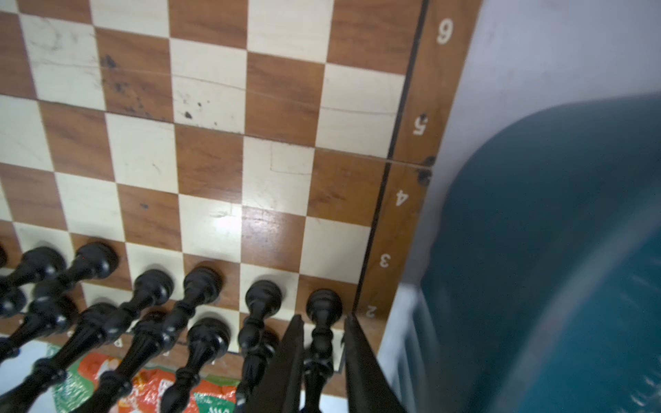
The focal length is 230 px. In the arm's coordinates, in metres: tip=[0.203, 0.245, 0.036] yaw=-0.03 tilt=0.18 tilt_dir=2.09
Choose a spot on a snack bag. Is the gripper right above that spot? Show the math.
Snack bag: at (143, 386)
Where the gripper would land: (320, 326)
Offset right in the image: about -0.102 m
Offset up in the image: about -0.060 m
Image right, in the arm's axes = (cos(yaw), sin(yaw)) = (cos(-0.03), sin(-0.03)) = (1.000, -0.030)
Image up, in the arm's axes = (-sin(yaw), cos(yaw)) = (0.030, 1.000)
Move = offset right * image right + offset up * image up = -0.102 * (1.000, -0.030) + (-0.060) * (0.030, 1.000) = (-0.104, -0.057) m
New position = tip + move = (0.203, 0.245) + (-0.104, -0.057) = (0.099, 0.188) m
Length of the move = sqrt((-0.104)^2 + (-0.057)^2) = 0.119 m
Lined up (within 0.02 m)? 0.119 >= 0.02, so no
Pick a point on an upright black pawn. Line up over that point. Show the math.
Upright black pawn: at (324, 304)
Where the gripper would land: (320, 326)
Offset right in the image: about 0.001 m
Offset up in the image: about 0.007 m
Image right, in the arm's axes = (cos(yaw), sin(yaw)) = (cos(-0.03), sin(-0.03)) = (1.000, -0.030)
Image up, in the arm's axes = (-sin(yaw), cos(yaw)) = (0.030, 1.000)
Move = offset right * image right + offset up * image up = 0.001 * (1.000, -0.030) + 0.007 * (0.030, 1.000) = (0.001, 0.007) m
New position = tip + move = (0.203, 0.245) + (0.001, 0.007) = (0.204, 0.252) m
Length of the move = sqrt(0.001^2 + 0.007^2) = 0.007 m
Lined up before the move (within 0.02 m)? 0.007 < 0.02, so yes
